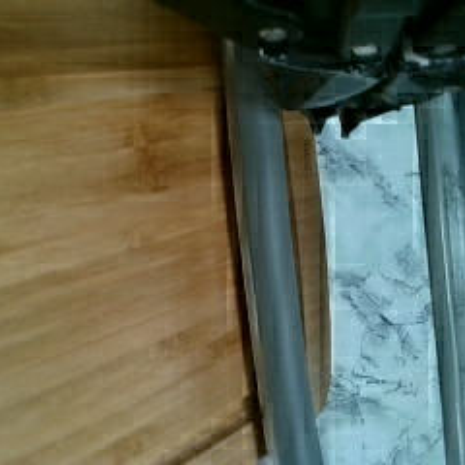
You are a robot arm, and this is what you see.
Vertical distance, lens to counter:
172 mm.
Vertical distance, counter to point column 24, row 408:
21 mm.
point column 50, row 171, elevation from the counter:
21 mm.
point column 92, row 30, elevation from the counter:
21 mm.
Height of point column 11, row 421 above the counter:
21 mm.
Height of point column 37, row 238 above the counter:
21 mm.
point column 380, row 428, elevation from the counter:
0 mm.
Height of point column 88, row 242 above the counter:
21 mm.
